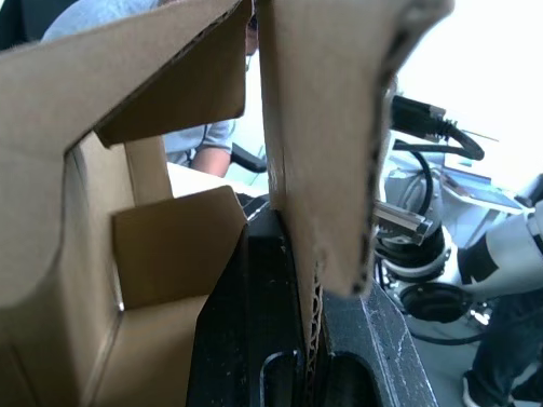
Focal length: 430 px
How far away from the viewer does pixel <335, 90> sit (meters)? A rough figure will do.
Answer: The depth is 0.06 m.
I need to know: is pixel <1, 286> over 0.1 m from the camera?
Answer: No
Depth to pixel <8, 166>, please. In meters, please. A rough figure will do.
Answer: About 0.07 m from the camera.
Less than 0.03 m between the lens and pixel <10, 165>?
Answer: No
Estimate how far from the lens pixel <117, 232> is. In meters, please. A rough figure will do.
Answer: 0.13 m, roughly.
